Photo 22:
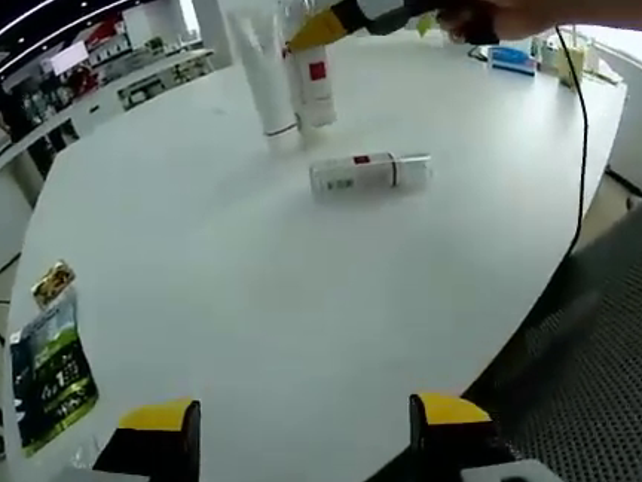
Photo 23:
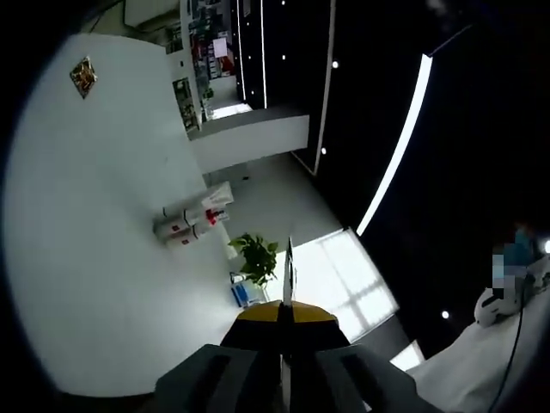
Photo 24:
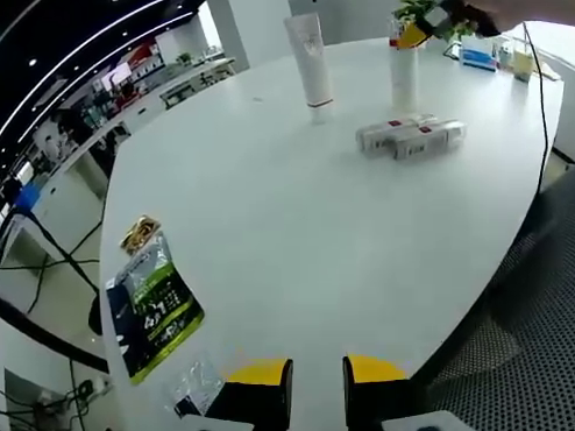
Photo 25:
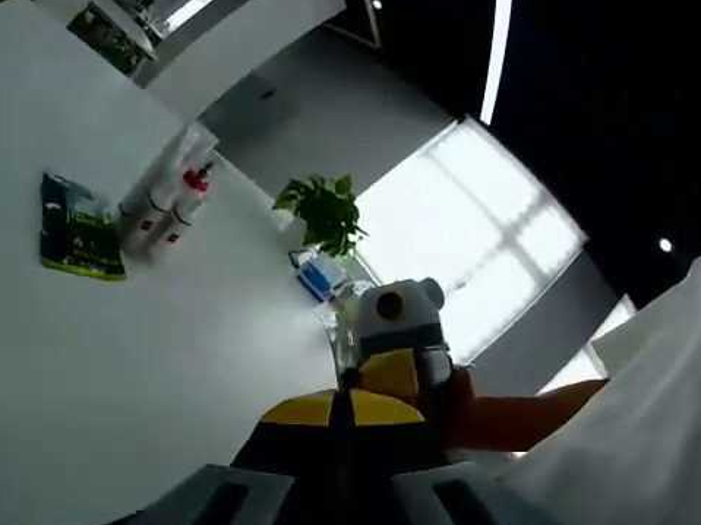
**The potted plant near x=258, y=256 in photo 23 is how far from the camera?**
1.219 m.

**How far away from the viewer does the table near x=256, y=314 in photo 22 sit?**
0.210 m.

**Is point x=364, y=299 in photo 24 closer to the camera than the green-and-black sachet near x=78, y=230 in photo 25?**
Yes.

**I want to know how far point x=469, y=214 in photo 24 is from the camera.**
0.190 m.

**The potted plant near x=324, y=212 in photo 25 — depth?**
1.217 m.

